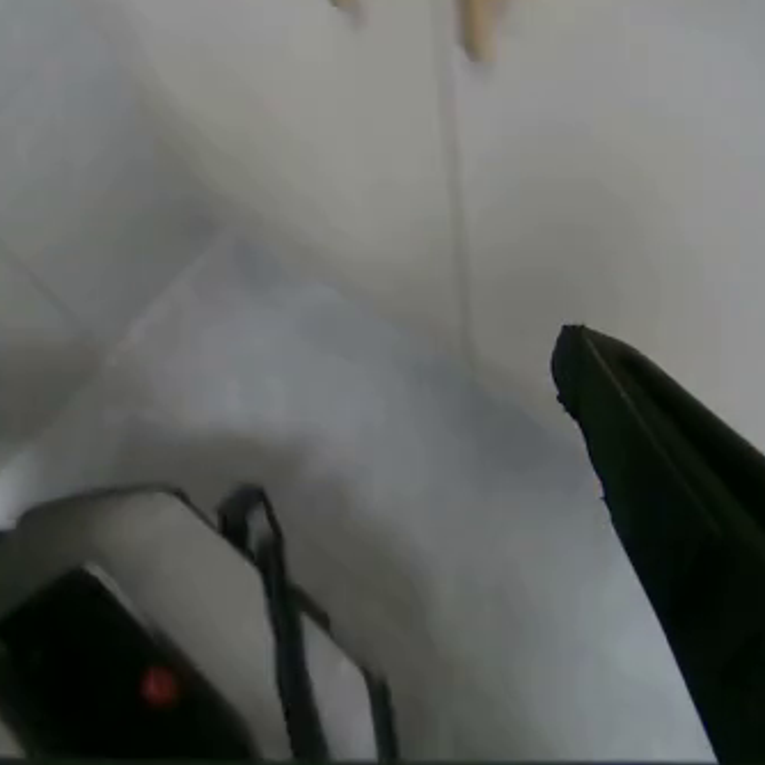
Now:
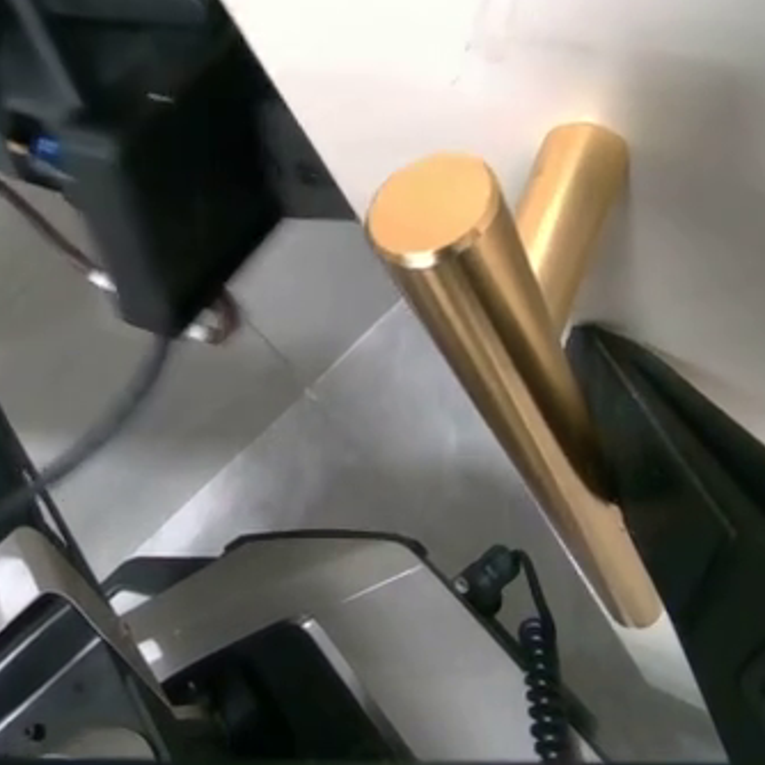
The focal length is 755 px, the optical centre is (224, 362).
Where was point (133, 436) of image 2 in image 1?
out of view
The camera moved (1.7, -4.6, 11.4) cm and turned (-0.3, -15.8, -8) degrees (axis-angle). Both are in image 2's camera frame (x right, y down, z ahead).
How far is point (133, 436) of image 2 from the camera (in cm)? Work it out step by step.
In image 1: out of view, so can't triangulate
Depth by eye ≈ 82.3 cm
